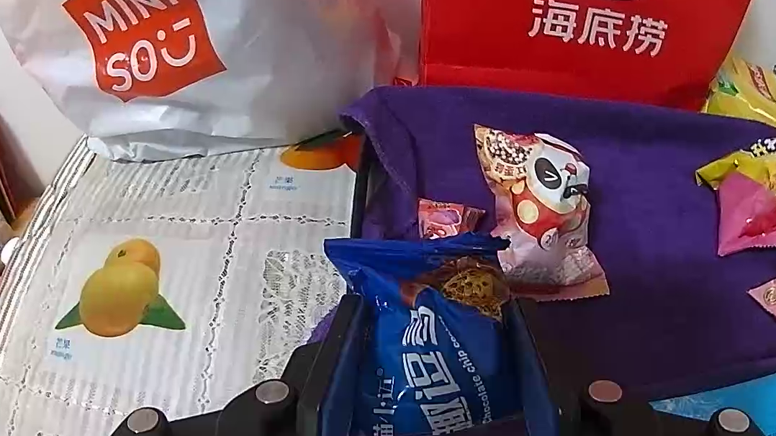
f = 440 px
Q: In the robot's view, is the red-and-white snack pouch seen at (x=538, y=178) narrower than 3 cm? Answer in JSON.
A: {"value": false}
Q: For the blue cookie packet seen at (x=438, y=369) to reach the yellow snack packet seen at (x=774, y=203), which vertical direction in the image does it need to move? Answer in JSON.
A: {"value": "up"}
Q: Toward the purple cloth seen at (x=678, y=327): must the red-and-white snack pouch shift left or right in the frame? Answer in JSON.
A: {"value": "right"}
Q: In the picture, would the blue cookie packet seen at (x=438, y=369) be moved right or left to get to the purple cloth seen at (x=678, y=327)? Answer in JSON.
A: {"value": "right"}
Q: For the yellow snack packet seen at (x=774, y=203) to end up at the blue cookie packet seen at (x=438, y=369), does it shift right or left? Answer in JSON.
A: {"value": "left"}
Q: Would carrying the red-and-white snack pouch to the blue cookie packet seen at (x=438, y=369) move it farther from the camera or closer to the camera? Answer in JSON.
A: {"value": "closer"}
Q: Starting from the red-and-white snack pouch, which way in the image do you go to reach the blue cookie packet seen at (x=438, y=369): up or down? Answer in JSON.
A: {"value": "down"}
